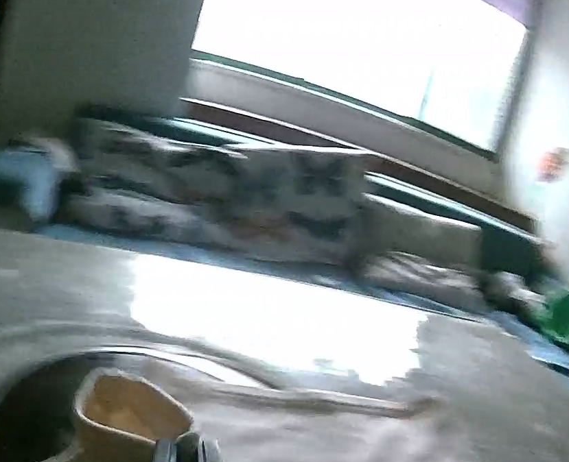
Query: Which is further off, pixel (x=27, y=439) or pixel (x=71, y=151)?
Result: Pixel (x=71, y=151).
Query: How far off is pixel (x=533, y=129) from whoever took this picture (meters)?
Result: 2.82 m.
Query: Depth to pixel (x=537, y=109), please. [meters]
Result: 2.81 m.
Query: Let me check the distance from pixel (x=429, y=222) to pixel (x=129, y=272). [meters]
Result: 1.76 m.
